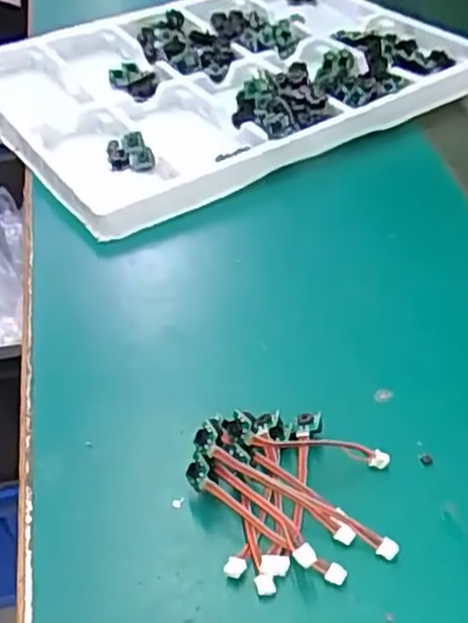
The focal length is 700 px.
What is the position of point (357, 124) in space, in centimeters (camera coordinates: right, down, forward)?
(9.3, -13.4, 57.6)

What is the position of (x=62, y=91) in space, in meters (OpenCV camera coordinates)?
(-0.150, -0.183, 0.676)

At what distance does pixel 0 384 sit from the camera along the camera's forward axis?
0.760 metres

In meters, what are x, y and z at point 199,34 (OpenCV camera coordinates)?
(-0.032, -0.242, 0.718)

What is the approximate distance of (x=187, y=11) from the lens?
2.446 feet

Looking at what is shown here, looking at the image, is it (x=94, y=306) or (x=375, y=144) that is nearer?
(x=94, y=306)

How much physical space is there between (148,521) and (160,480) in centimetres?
2.6

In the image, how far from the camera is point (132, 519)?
12.61 inches

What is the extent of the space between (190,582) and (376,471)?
108 mm

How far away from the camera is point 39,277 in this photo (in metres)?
0.486

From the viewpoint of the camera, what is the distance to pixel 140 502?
0.328m

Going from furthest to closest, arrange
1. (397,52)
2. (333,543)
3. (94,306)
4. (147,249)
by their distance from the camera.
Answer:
(397,52), (147,249), (94,306), (333,543)

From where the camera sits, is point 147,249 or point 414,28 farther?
point 414,28

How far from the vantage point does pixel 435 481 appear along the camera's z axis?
13.20 inches

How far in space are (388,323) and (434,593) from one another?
20.0cm

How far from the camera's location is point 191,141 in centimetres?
63.8

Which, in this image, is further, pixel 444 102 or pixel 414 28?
pixel 414 28

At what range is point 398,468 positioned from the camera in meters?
0.341

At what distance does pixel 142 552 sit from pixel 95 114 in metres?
0.402

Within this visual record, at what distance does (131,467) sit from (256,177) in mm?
266

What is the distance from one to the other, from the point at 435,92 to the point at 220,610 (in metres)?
0.460

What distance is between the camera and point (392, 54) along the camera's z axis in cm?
65.6

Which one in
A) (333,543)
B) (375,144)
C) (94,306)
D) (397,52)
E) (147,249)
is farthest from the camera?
(397,52)
